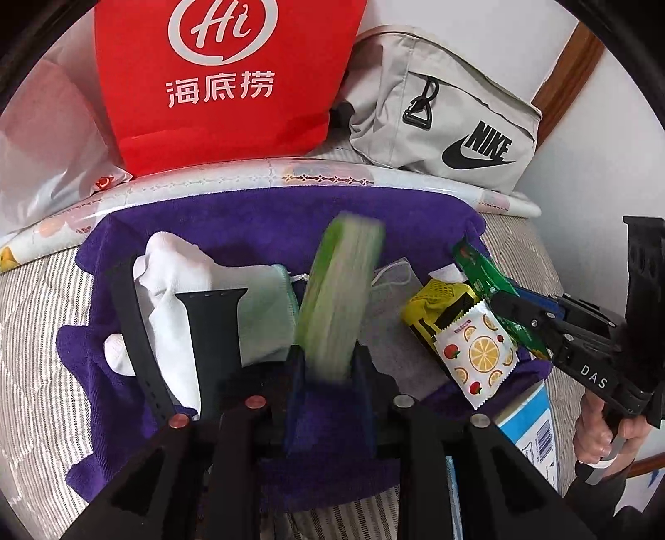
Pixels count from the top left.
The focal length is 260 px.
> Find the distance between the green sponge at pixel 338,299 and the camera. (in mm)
I'd estimate 113 mm.
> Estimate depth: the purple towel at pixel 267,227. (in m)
I'd estimate 0.188 m.
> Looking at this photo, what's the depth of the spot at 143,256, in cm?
I'd say 9.6 cm.
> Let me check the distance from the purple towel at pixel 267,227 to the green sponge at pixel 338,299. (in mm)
It's about 105 mm.
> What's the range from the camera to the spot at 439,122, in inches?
About 8.5 in.
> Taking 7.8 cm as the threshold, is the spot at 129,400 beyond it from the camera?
yep
